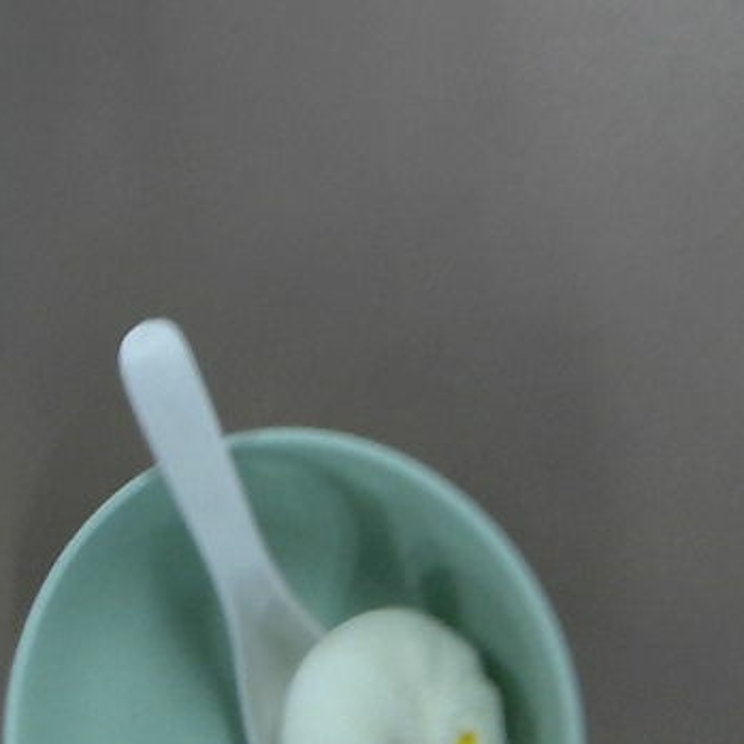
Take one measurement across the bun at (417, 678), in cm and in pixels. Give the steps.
Real size ≈ 4.7 cm
Opposite edges: (293, 678), (491, 678)
Apparent size = 491 − 293 = 198 px
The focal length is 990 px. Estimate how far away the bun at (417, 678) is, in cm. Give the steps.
Distance from the camera = focal length × real size ÷ apparent size = 990 × 4.7 ÷ 198 = 23.5 cm
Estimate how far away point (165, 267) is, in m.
0.316
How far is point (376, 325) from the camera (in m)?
0.299
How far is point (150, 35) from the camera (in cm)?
33.9
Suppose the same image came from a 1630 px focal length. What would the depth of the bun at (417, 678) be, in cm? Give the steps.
Distance from the camera = focal length × real size ÷ apparent size = 1630 × 4.7 ÷ 198 = 38.7 cm
